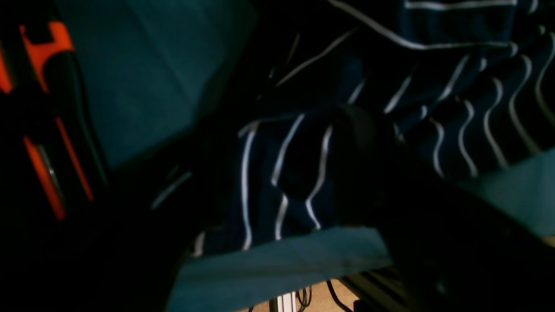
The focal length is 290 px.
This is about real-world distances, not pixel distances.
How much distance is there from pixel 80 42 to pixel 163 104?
0.169 ft

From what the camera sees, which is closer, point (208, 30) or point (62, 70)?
point (62, 70)

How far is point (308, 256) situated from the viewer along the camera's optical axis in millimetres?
194

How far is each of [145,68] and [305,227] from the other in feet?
0.434

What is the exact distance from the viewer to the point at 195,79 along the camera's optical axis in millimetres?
172

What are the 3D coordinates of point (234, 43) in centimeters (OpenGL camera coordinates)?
(-2.6, 7.0, -17.7)

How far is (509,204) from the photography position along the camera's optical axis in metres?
0.235

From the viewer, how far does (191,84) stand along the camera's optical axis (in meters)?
0.171

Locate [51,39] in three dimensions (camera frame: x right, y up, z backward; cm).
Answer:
(-10.8, 5.6, -14.0)

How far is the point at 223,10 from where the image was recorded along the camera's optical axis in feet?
0.573

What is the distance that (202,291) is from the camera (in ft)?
0.575

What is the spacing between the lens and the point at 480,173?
211 mm

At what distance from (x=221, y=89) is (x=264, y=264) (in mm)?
115

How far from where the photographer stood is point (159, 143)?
0.547 feet

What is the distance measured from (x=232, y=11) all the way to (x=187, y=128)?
0.077 m

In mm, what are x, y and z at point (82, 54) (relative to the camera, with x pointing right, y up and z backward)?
(-104, 54, -157)

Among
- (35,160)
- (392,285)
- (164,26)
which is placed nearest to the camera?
(35,160)

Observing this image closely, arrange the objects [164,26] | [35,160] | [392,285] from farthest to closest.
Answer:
[392,285] > [164,26] > [35,160]

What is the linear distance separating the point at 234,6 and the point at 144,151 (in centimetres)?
10.2

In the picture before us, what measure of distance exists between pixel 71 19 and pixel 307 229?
0.585 feet

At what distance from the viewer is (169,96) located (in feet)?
0.552

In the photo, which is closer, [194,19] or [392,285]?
[194,19]
